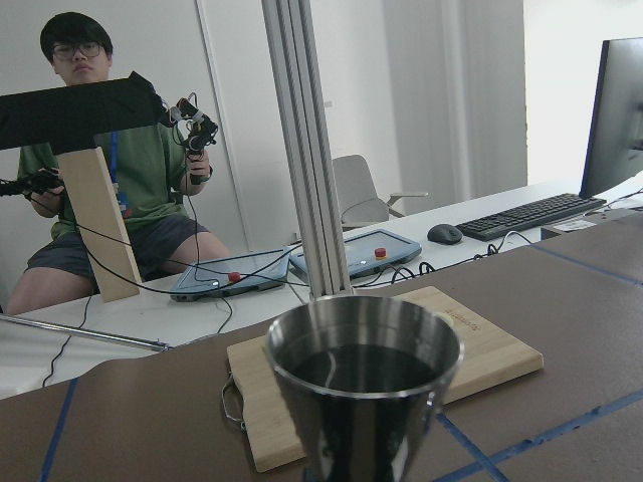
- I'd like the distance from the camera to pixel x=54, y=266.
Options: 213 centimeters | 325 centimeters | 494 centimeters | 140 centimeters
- 140 centimeters
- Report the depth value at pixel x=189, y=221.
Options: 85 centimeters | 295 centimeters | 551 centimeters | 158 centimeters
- 158 centimeters
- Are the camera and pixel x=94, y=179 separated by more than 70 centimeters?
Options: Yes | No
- Yes
